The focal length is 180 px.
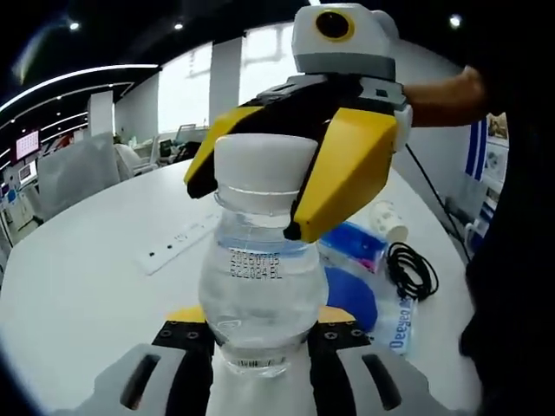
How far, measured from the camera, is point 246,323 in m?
0.068

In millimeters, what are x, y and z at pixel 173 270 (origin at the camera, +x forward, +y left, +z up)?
(239, 143, -77)

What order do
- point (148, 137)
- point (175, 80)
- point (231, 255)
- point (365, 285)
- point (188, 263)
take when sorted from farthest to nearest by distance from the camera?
point (148, 137)
point (175, 80)
point (188, 263)
point (365, 285)
point (231, 255)

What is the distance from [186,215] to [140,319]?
10.04 inches

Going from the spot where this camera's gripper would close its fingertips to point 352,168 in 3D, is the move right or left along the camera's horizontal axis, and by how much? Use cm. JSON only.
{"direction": "right", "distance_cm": 2.2}

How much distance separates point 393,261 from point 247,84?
9.702ft

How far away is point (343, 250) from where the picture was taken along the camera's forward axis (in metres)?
0.270

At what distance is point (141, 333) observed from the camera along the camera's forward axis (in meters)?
0.145

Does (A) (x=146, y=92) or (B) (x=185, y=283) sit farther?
(A) (x=146, y=92)

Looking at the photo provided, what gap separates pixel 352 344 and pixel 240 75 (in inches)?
124.84

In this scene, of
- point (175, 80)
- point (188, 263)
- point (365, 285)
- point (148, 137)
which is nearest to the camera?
point (365, 285)

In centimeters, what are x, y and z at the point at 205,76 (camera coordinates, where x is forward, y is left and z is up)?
(243.0, 118.5, 257.7)

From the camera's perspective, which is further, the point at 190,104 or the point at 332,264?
the point at 190,104

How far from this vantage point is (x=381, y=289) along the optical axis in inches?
8.13

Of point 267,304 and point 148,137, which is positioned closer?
point 267,304

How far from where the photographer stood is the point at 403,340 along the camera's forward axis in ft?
0.444

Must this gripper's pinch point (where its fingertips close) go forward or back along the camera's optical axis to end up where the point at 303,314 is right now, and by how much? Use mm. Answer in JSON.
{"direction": "back", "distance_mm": 52}

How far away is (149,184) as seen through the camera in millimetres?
571

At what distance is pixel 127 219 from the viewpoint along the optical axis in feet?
1.178

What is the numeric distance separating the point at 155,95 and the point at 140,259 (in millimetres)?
4631

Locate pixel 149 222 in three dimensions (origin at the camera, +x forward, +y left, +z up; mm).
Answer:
(351, 272, -7)

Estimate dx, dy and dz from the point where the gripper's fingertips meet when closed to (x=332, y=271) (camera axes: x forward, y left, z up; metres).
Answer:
(0.107, -0.086, -0.020)

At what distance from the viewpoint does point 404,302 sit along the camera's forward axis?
180 mm

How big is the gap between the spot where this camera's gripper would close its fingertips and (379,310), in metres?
0.161

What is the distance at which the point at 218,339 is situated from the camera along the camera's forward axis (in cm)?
7.5

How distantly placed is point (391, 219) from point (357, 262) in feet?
0.408

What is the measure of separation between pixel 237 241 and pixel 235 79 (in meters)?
3.174
